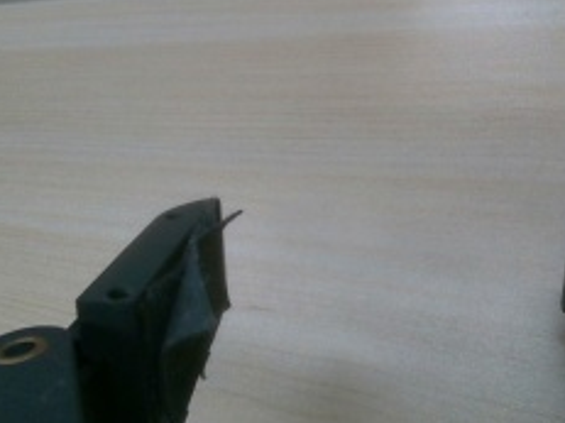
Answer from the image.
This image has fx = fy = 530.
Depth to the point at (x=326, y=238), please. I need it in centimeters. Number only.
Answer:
14.8
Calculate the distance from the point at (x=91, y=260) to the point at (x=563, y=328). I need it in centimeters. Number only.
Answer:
13.9
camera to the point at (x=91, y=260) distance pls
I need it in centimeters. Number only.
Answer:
17.7
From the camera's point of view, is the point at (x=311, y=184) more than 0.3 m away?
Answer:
Nope
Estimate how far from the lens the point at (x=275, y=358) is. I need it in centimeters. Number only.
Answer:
13.8
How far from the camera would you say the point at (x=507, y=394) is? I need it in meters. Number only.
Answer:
0.113
